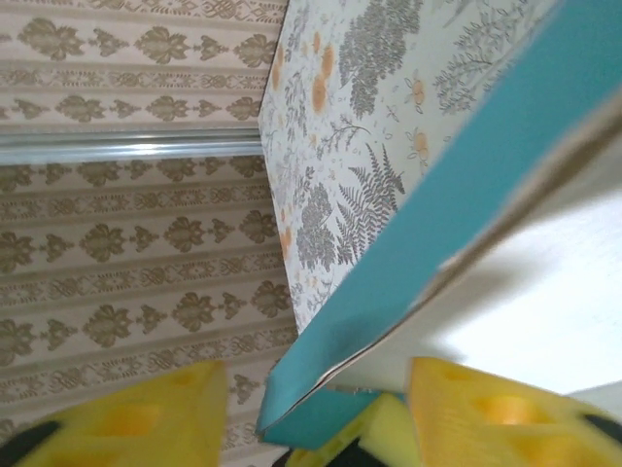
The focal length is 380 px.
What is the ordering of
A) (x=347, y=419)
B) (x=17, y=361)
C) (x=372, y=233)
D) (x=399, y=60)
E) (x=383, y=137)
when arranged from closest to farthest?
(x=347, y=419)
(x=399, y=60)
(x=383, y=137)
(x=372, y=233)
(x=17, y=361)

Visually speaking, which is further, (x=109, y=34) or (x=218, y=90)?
(x=218, y=90)

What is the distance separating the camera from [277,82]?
572 mm

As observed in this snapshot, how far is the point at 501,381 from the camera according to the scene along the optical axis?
0.07m

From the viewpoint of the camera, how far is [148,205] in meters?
0.69

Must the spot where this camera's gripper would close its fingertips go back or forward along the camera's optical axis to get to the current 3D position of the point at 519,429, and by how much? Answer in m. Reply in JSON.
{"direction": "back", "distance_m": 0.034}

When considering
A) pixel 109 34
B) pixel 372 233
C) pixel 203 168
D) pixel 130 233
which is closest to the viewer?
pixel 372 233

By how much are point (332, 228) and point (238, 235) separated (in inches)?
13.12

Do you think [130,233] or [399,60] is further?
[130,233]

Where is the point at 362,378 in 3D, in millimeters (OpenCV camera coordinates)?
(22, 68, 177)

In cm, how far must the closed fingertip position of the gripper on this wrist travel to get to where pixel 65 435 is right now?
5.3

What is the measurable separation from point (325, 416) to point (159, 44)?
54.2 centimetres

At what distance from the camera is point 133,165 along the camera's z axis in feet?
2.31

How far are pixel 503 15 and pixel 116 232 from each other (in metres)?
0.65

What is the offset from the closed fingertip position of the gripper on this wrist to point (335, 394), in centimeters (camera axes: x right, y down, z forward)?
(0.9, 4.2, 8.8)

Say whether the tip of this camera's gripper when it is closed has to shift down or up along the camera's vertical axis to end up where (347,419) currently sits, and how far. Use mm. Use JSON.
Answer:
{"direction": "down", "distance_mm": 56}

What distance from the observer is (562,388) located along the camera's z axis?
18.6 cm

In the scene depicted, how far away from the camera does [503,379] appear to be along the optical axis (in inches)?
2.99

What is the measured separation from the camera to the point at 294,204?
1.817ft

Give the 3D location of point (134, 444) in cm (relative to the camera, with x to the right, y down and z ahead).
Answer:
(-2.8, 3.2, 5.8)

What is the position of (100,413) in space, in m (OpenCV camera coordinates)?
(-0.038, 0.032, 0.067)

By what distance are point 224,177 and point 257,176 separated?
0.06 meters

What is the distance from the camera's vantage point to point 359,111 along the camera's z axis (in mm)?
345

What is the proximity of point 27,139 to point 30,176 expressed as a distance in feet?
0.20

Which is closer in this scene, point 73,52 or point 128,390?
point 128,390

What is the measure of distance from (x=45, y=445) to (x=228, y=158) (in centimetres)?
74.4

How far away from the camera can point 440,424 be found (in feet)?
0.24
